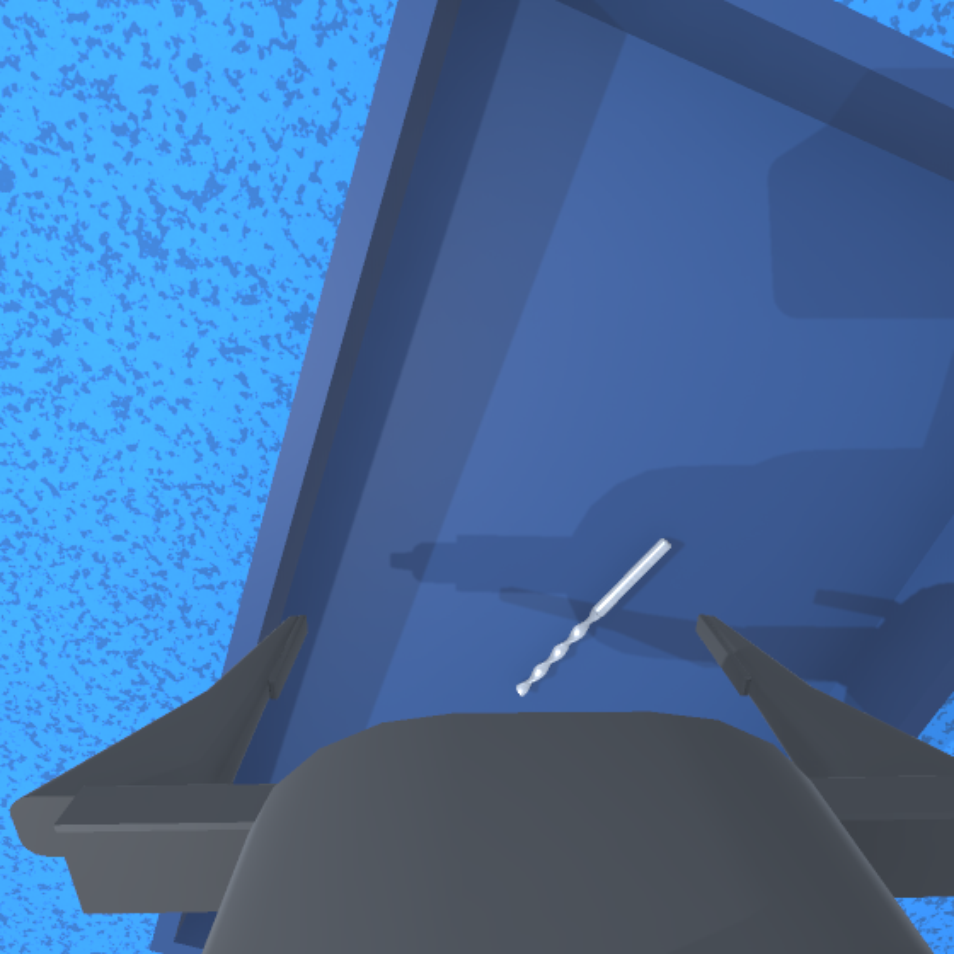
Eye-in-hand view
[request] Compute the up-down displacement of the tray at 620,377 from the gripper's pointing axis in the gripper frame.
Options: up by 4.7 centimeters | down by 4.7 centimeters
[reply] up by 4.7 centimeters
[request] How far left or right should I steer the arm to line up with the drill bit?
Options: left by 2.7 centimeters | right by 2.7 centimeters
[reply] right by 2.7 centimeters
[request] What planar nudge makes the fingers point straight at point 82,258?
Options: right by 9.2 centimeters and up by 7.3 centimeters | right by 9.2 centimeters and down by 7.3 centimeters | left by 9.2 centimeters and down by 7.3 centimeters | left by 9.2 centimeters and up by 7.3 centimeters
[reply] left by 9.2 centimeters and up by 7.3 centimeters
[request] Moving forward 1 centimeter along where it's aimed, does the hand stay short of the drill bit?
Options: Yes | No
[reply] Yes
